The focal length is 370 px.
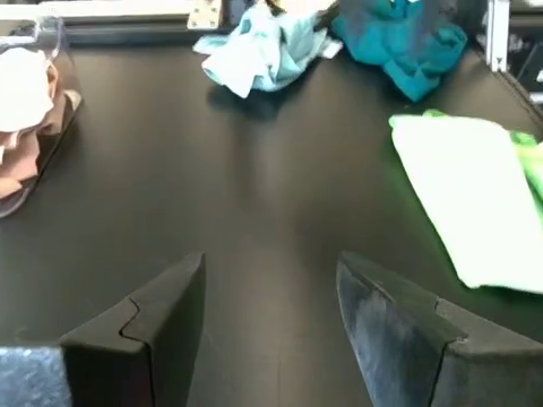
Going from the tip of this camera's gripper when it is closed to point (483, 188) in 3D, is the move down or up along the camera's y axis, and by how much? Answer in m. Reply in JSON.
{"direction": "up", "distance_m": 0.033}

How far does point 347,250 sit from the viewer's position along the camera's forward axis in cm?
33.0

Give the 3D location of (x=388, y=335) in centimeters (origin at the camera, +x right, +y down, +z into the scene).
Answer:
(2.5, 2.8, 7.9)

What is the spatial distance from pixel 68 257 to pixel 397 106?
1.377ft

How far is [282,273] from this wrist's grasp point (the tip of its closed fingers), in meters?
0.207

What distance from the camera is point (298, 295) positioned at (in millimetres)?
300

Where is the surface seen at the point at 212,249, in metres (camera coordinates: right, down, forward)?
(-0.054, 0.041, 0.326)

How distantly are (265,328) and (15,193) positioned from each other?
292 millimetres

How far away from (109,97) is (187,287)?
1.580 feet

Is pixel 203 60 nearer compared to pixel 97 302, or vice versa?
pixel 97 302

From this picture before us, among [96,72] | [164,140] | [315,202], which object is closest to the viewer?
[315,202]

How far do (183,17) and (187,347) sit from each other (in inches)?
25.97

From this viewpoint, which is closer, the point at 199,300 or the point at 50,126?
the point at 199,300

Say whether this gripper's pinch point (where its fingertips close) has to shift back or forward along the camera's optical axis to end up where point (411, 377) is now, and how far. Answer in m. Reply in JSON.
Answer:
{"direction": "back", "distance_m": 0.039}

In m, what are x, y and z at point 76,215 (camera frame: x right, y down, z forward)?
(-0.192, 0.012, 0.346)

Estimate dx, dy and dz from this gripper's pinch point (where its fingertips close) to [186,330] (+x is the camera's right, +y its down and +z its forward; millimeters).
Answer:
(-20, 8, -30)

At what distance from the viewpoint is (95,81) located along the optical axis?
0.510m

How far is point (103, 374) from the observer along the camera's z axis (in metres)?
0.041

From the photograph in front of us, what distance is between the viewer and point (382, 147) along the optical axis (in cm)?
42.7

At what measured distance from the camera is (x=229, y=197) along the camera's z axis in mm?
369

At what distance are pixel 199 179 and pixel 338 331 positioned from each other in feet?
0.670

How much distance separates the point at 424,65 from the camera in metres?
0.496

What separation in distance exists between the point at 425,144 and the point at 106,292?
0.330m

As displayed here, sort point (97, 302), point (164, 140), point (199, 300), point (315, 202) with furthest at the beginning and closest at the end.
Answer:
1. point (164, 140)
2. point (315, 202)
3. point (97, 302)
4. point (199, 300)

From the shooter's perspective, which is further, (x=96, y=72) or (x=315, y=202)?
(x=96, y=72)

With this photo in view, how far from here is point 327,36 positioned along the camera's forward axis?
1.965ft

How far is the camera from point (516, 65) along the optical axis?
666mm
